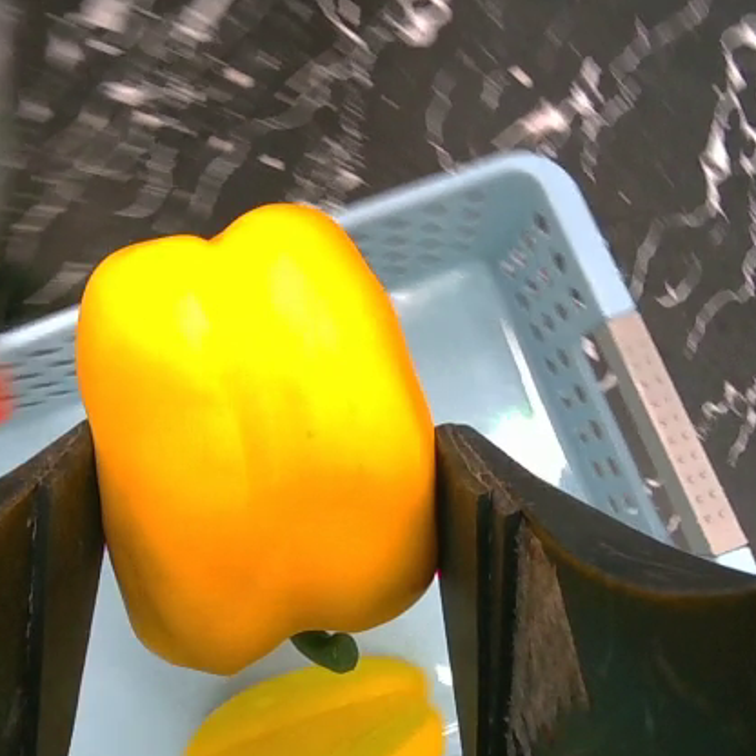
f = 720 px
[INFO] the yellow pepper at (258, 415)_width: 2.2 inches
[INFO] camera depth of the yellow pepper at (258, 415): 4.5 inches
